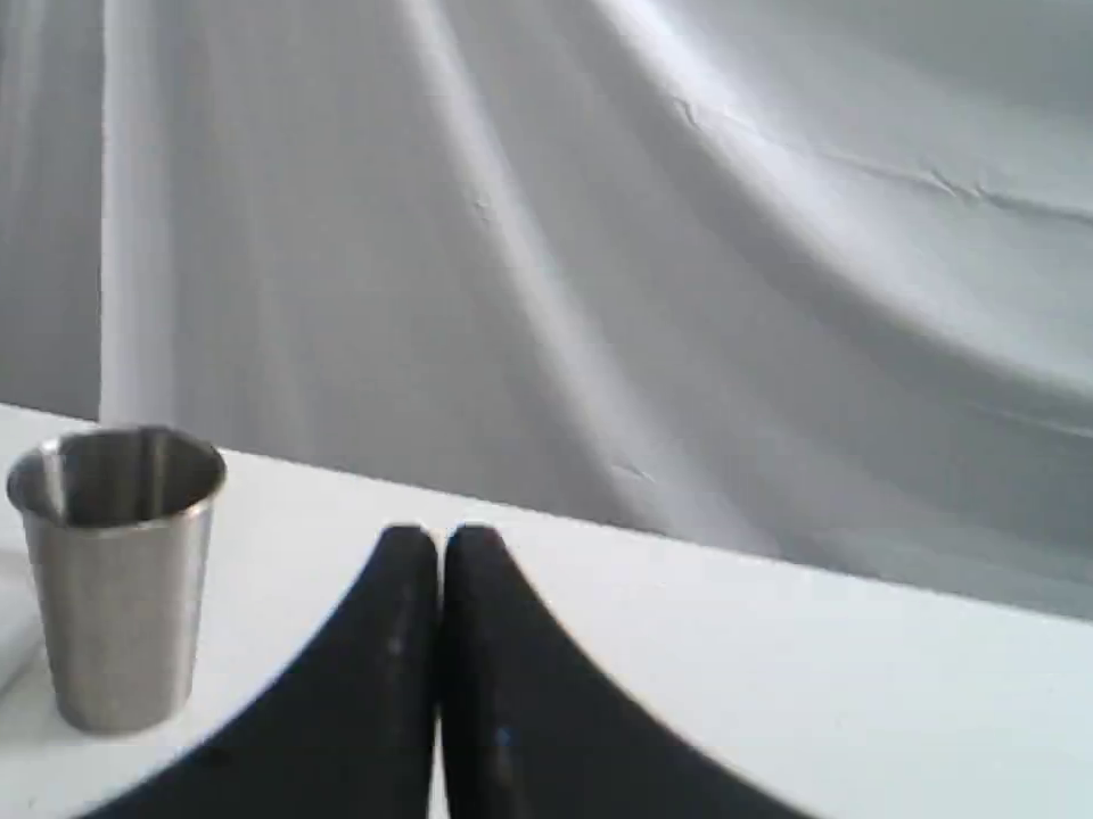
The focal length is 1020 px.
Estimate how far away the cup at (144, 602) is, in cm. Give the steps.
Real size ≈ 13.7 cm
Opposite edges: (104, 429), (171, 714)
Apparent size = √((171 - 104)² + (714 - 429)²) = 293 px
Depth = focal length · real size / apparent size = 1020 · 13.7 / 293 = 47.7 cm
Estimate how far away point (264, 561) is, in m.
0.62
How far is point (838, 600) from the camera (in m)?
0.67
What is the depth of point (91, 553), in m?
0.41
